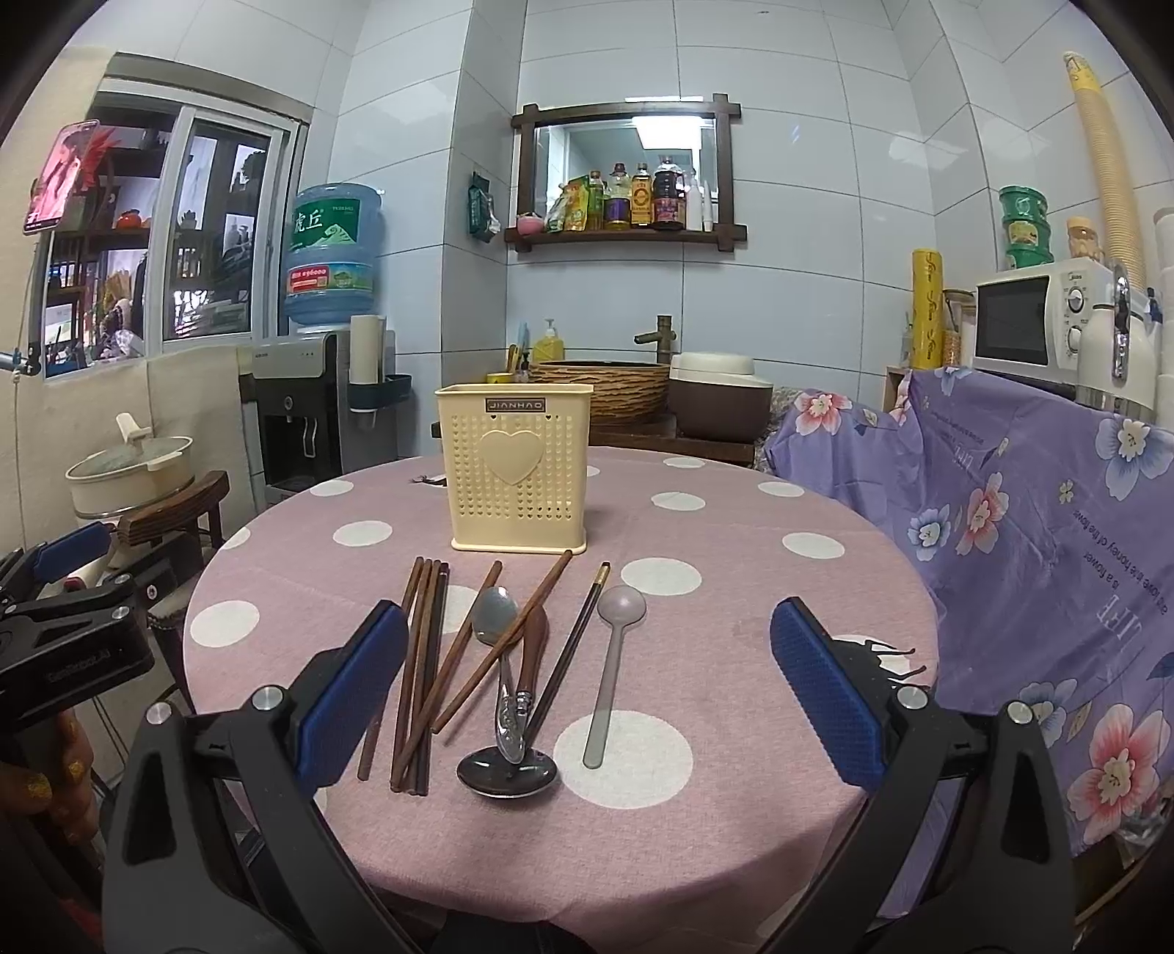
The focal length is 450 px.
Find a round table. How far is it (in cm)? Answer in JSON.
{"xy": [734, 646], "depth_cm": 28.9}
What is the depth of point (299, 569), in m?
0.365
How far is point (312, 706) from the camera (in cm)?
6.1
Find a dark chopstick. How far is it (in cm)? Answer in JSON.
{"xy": [573, 646], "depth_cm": 29.1}
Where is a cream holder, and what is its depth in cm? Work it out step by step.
Location: (513, 470)
Edges: (445, 468), (585, 468)
Span in the image = 585 - 445 = 140 px
Actual span ≈ 13.1 cm
Depth = focal length × actual span / span in the image = 450 × 13.1 / 140 = 42.1 cm
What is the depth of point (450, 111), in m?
0.931
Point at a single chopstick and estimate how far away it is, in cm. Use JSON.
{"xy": [504, 646], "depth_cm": 27.7}
